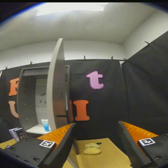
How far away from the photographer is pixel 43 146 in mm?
64

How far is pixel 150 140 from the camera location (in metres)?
0.057

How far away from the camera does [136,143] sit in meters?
0.066

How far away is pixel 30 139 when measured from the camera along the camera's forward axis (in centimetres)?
7.2

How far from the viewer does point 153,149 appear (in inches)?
1.68

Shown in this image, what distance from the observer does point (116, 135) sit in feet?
2.912

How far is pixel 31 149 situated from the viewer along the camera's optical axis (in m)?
0.053

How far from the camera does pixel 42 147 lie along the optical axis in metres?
0.062

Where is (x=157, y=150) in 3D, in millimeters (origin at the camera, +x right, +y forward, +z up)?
(61, 38, -65)

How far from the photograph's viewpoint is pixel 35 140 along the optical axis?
0.237 ft
